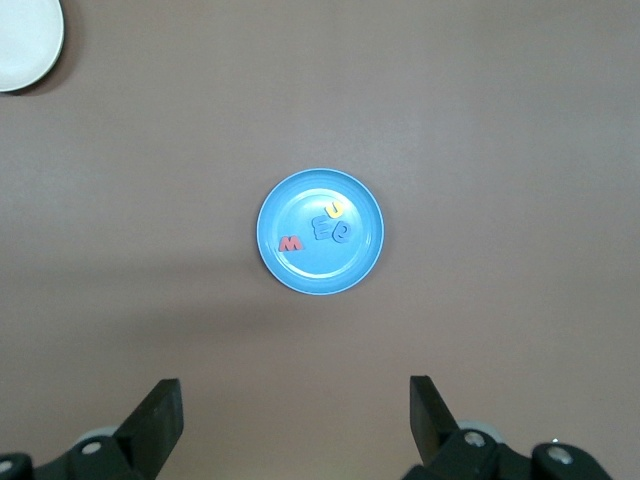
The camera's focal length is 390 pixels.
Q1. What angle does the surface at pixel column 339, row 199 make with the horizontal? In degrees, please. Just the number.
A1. 2

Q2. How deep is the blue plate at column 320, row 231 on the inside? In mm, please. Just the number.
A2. 16

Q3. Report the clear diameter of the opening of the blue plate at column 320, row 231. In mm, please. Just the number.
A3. 183

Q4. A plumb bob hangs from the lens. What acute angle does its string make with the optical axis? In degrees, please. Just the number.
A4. 6

